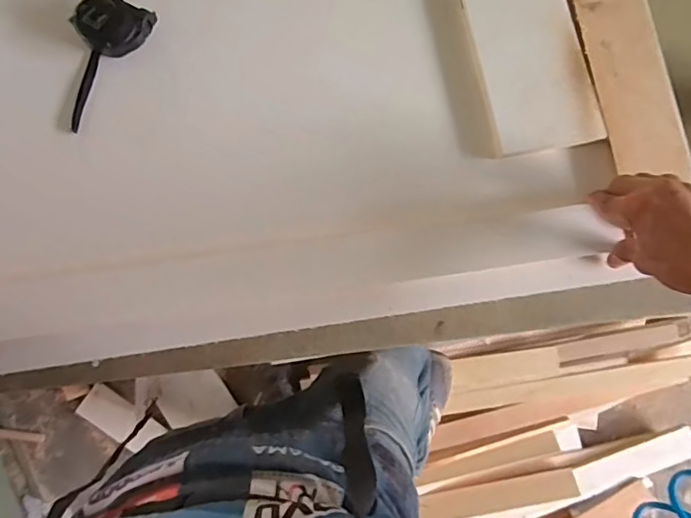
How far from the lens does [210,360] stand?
0.52 m

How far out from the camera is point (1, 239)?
0.50m

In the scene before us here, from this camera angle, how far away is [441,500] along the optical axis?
1200 millimetres

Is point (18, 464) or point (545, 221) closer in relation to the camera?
point (545, 221)

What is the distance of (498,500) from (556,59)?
103.3 centimetres

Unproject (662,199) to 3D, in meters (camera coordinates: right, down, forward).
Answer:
(0.260, -0.050, 0.433)

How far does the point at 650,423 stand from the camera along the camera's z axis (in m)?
1.29

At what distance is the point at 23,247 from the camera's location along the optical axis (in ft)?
1.66

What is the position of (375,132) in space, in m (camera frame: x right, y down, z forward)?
(0.031, -0.132, 0.533)

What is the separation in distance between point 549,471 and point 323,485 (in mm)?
989

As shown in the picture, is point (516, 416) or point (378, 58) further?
point (516, 416)

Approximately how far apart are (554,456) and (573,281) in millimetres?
861

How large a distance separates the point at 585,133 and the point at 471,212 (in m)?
0.14

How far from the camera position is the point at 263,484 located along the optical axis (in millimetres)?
429

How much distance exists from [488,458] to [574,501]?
22.3 centimetres

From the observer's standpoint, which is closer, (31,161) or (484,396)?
(31,161)

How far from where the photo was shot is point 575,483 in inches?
48.69

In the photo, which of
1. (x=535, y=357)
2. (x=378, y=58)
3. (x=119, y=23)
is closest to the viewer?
(x=119, y=23)

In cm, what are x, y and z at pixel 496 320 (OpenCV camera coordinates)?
(15.3, 6.1, 54.4)

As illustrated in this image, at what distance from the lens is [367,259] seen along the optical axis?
529mm

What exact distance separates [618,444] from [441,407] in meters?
0.45

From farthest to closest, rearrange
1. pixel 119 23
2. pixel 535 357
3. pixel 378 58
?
pixel 535 357, pixel 378 58, pixel 119 23

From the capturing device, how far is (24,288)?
1.656 feet
